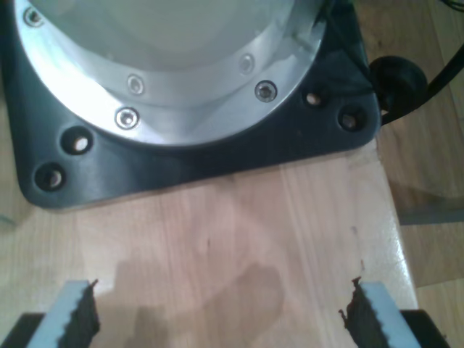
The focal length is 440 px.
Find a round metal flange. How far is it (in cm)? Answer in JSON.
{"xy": [196, 104], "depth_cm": 16.7}
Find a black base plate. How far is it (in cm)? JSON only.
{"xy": [117, 168], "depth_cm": 17.6}
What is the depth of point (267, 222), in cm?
18.0
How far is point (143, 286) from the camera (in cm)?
17.5
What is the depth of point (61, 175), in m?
0.176
